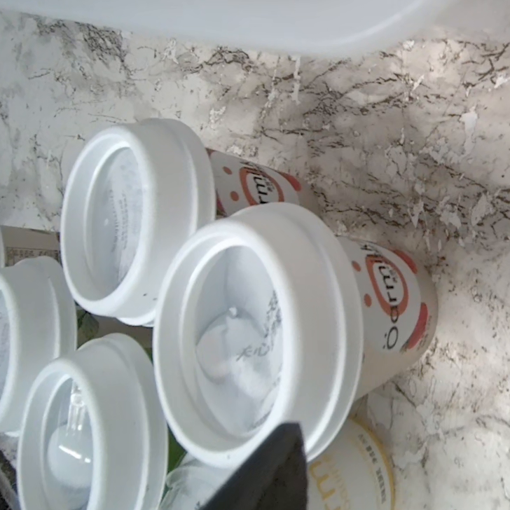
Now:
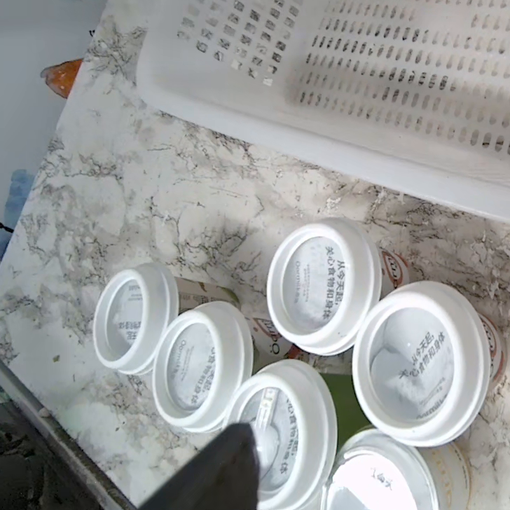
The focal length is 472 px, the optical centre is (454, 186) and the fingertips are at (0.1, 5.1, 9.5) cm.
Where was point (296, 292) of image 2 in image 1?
[112, 235]
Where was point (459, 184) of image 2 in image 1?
[283, 0]
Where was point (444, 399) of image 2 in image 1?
[276, 400]
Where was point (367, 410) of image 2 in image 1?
[171, 418]
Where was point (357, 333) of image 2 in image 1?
[163, 290]
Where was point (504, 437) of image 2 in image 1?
[436, 426]
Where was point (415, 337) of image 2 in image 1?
[263, 292]
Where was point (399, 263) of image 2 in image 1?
[281, 185]
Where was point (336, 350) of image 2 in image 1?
[156, 319]
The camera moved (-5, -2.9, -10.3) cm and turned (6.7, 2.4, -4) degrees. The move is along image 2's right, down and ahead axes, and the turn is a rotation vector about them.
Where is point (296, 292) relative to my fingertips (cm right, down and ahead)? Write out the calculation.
In image 1: (112, 235)
Lens distortion: small
Without the rotation = (112, 235) rotated by (-6.7, -2.4, 4) degrees = (70, 268)
Disparity in x = 70 − 296 = -226 px
Pixels from centre = 70 − 454 = -384 px
Depth = (focal length × move right − pixels from centre × move ahead) ÷ disparity = (472 × (-5) − (-384) × (-10.3)) ÷ (-226) = (-2360 − 3955.2) ÷ (-226) = -6315.2 ÷ (-226) = 27.9 cm
Right of the camera ≈ -9.4 cm
Down from the camera ≈ 5.8 cm
From the fingertips = (right, down, depth) − fingertips = (-9.4, 5.8, 27.9) − (0.1, 5.1, 9.5) = (-9.5, 0.7, 18.4) cm
If I closed now, would that point be between the fingertips? no
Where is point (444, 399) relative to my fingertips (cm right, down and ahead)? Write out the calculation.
In image 1: (276, 400)
Lens distortion: small
Without the rotation = (276, 400) rotated by (-6.7, -2.4, 4) degrees = (223, 460)
Disparity in x = 223 − 444 = -221 px
Pixels from centre = 223 − 454 = -231 px
Depth = (focal length × move right − pixels from centre × move ahead) ÷ disparity = (472 × (-5) − (-231) × (-10.3)) ÷ (-221) = (-2360 − 2379.3) ÷ (-221) = -4739.3 ÷ (-221) = 21.4 cm
Right of the camera ≈ -0.5 cm
Down from the camera ≈ 9.0 cm
From the fingertips = (right, down, depth) − fingertips = (-0.5, 9.0, 21.4) − (0.1, 5.1, 9.5) = (-0.6, 3.9, 11.9) cm
If I closed now, would that point be between the fingertips? no
